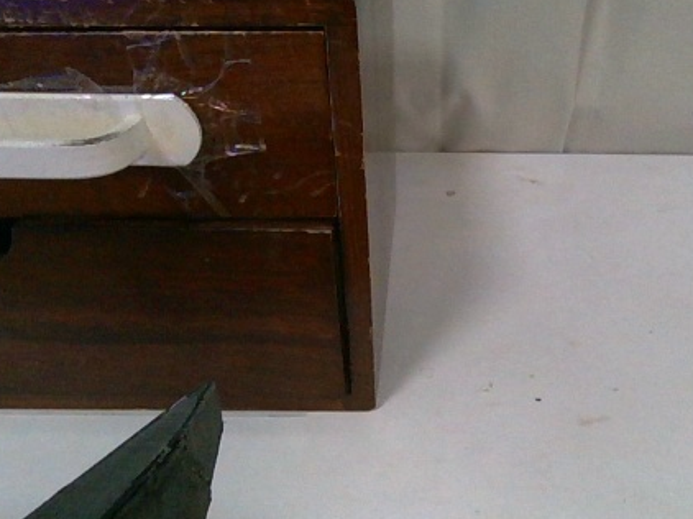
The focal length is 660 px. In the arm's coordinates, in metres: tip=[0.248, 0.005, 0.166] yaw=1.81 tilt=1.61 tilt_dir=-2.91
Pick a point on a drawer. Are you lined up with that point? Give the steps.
Drawer: at (283, 63)
Spot straight below the gripper: below the image
Gap right in the image ≈ -0.060 m
Gap up in the image ≈ 0.174 m
Image right, in the arm's axes = (cos(yaw), sin(yaw)) = (cos(1.81), sin(1.81)) = (-0.237, 0.972)
Image up, in the arm's axes = (-sin(yaw), cos(yaw)) = (-0.972, -0.237)
Move = gap right * image right + gap up * image up = -0.060 * (-0.237, 0.972) + 0.174 * (-0.972, -0.237) = (-0.155, -0.100) m
Goal = tip + move = (0.248, 0.005) + (-0.155, -0.100) = (0.093, -0.095) m
Distance to move = sqrt((-0.155)^2 + (-0.100)^2) = 0.184 m
Lined up (within 0.02 m)? 0.184 >= 0.02, so no
